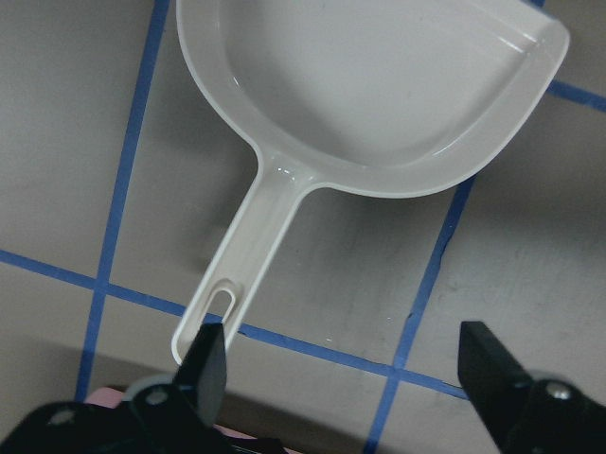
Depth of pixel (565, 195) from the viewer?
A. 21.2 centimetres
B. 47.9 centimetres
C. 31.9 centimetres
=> C.
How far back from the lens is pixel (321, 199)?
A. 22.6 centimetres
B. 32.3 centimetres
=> B.
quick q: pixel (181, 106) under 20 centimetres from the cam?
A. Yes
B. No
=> B.
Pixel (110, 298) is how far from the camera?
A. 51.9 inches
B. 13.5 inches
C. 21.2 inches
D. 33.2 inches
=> B.
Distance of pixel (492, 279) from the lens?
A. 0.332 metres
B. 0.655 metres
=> A.
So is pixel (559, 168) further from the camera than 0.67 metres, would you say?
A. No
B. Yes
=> A.
